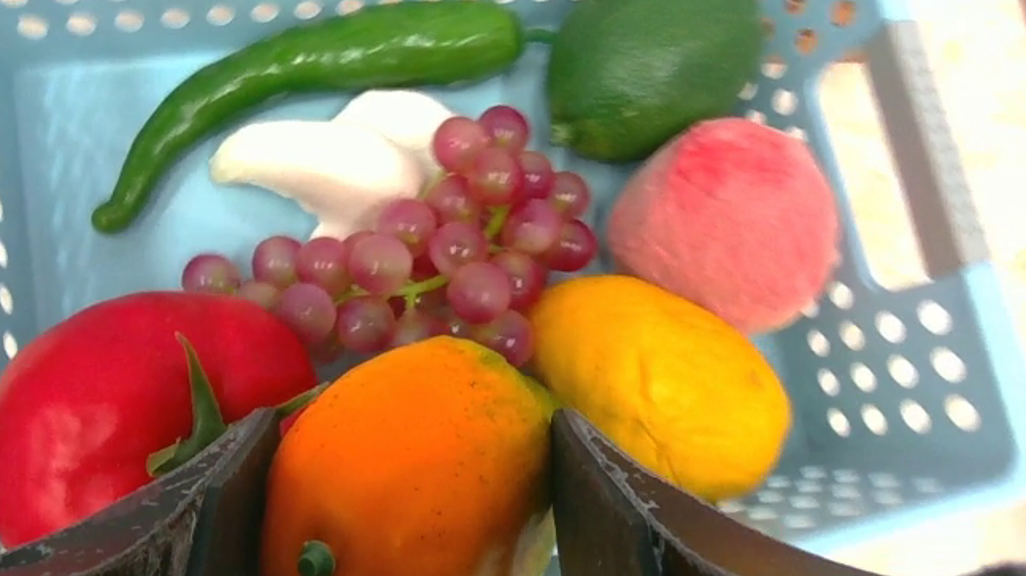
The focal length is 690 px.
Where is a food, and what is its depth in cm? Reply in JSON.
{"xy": [405, 543], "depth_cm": 10.5}
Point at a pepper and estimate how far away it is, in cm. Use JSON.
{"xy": [429, 40], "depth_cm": 23.8}
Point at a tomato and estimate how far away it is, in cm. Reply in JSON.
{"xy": [92, 397], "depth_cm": 14.1}
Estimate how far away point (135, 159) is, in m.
0.228
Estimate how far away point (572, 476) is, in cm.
12.0
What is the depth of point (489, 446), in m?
0.121
